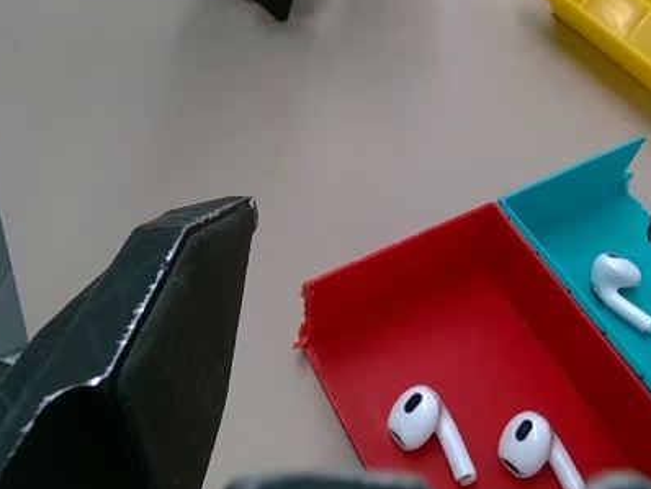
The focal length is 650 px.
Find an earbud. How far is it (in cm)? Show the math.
Location: (529, 444)
Edges: (523, 478), (565, 450)
Size in pixels = sqrt((565 - 523)^2 + (478 - 450)^2) = 50 px
Physical size ≈ 1.5 cm
Distance from the camera = focal length * physical size / size in pixels = 650 * 1.5 / 50 = 19.5 cm
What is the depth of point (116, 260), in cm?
6.9
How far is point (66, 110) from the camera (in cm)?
27.5
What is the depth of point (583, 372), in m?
0.202
